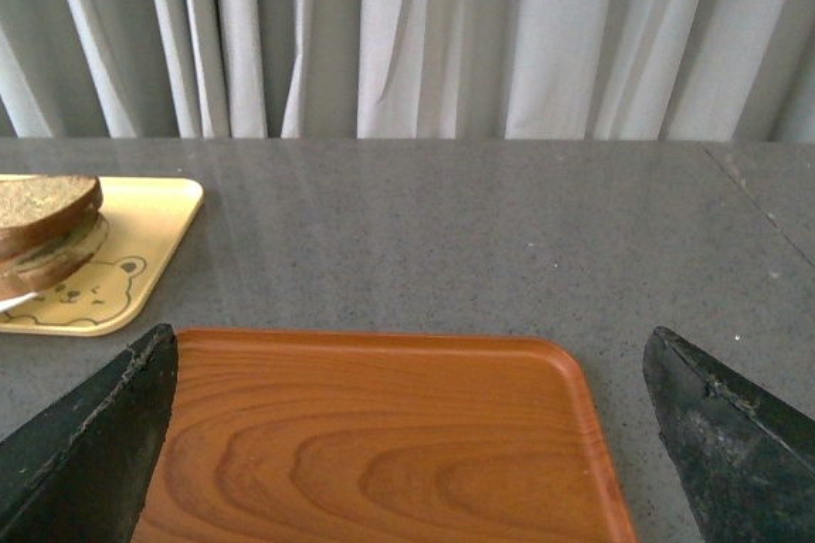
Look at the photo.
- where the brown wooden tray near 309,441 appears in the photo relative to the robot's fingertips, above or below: below
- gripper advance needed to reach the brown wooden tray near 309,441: 155 mm
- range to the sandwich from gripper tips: 422 mm
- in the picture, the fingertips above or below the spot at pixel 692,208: below
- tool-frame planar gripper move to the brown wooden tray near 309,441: left: 42 mm and down: 226 mm
